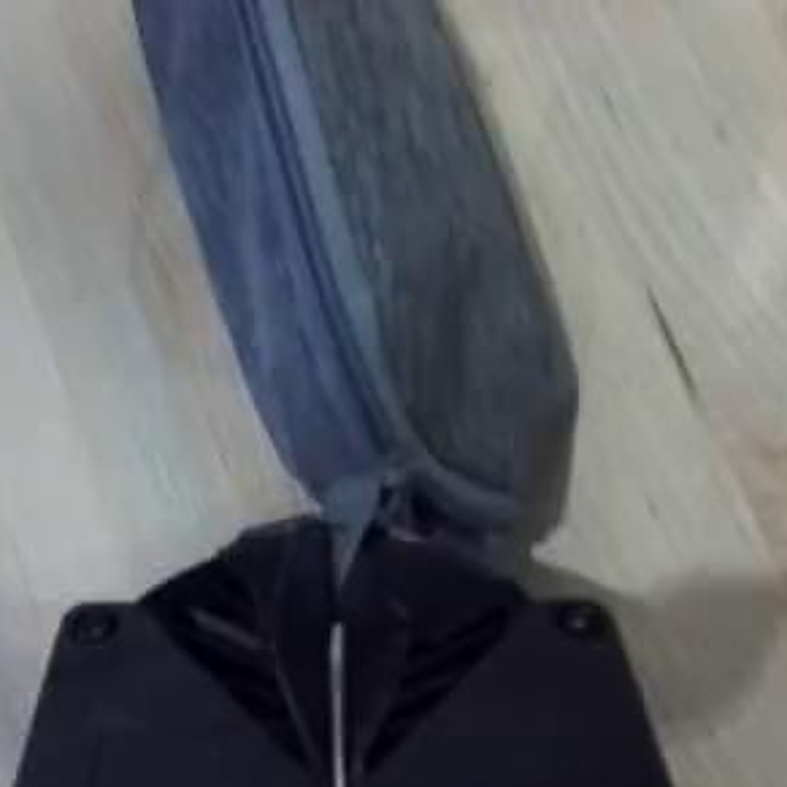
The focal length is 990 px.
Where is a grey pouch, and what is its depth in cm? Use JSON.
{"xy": [369, 260], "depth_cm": 21.1}
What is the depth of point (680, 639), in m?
0.263
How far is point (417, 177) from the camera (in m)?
0.228
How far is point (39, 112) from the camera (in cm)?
34.2
